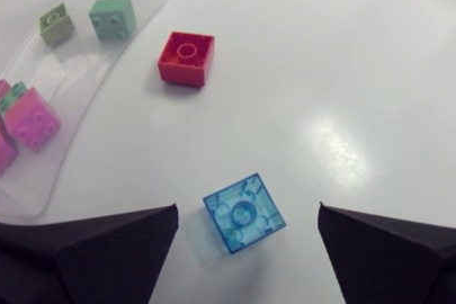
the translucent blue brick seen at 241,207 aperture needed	3.0 centimetres
